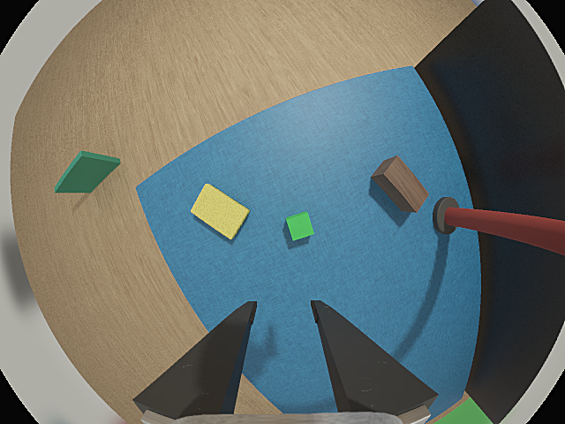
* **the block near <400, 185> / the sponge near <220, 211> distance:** 33 cm
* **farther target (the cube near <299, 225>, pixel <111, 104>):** Pixel <111, 104>
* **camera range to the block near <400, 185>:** 32 cm
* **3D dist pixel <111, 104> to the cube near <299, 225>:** 181 cm
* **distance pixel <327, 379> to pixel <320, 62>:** 154 cm
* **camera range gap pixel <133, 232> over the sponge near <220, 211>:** 75 cm
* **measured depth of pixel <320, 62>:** 102 cm
